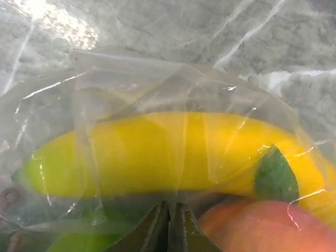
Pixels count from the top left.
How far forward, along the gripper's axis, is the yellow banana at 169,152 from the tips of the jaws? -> 1.8 cm
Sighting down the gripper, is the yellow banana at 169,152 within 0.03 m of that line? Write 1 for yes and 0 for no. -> 1
